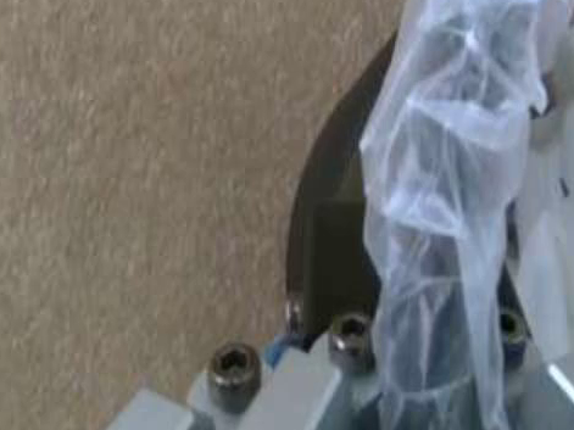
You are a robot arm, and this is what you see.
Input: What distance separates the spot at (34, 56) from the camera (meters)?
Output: 0.386m
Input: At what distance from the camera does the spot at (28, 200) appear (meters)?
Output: 0.370m
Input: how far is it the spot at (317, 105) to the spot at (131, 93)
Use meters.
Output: 0.123m
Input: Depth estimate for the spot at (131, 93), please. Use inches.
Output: 15.4in
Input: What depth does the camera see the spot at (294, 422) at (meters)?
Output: 0.082m
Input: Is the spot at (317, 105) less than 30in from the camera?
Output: Yep
